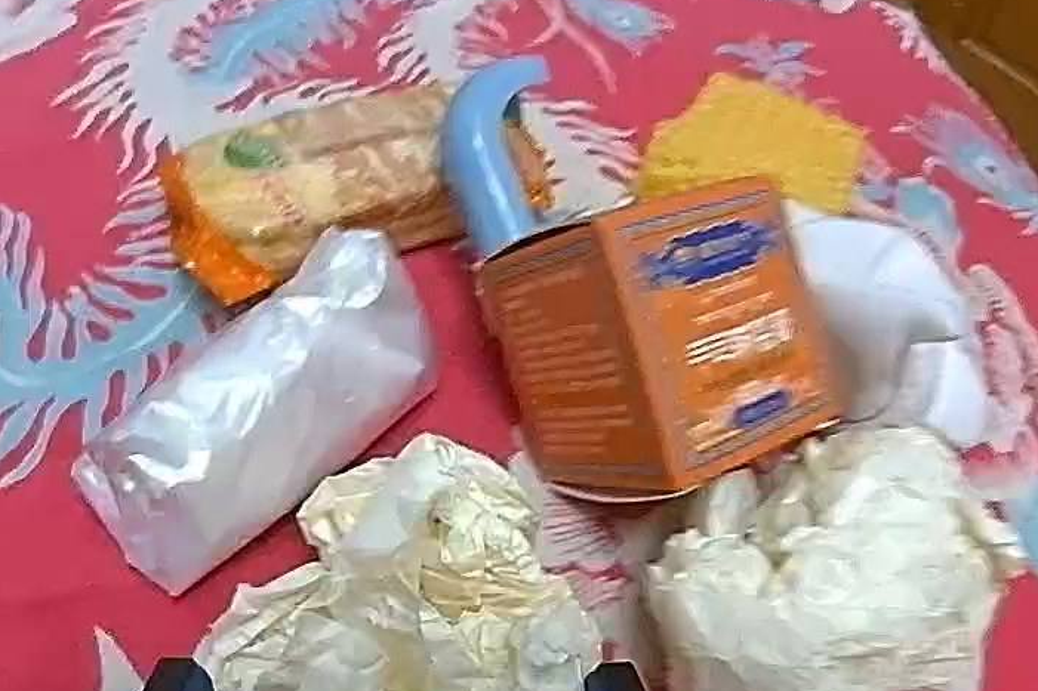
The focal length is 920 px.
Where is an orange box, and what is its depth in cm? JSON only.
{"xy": [659, 332], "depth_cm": 14.4}
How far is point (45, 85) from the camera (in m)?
0.25
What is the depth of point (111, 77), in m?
0.25
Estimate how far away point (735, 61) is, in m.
0.30
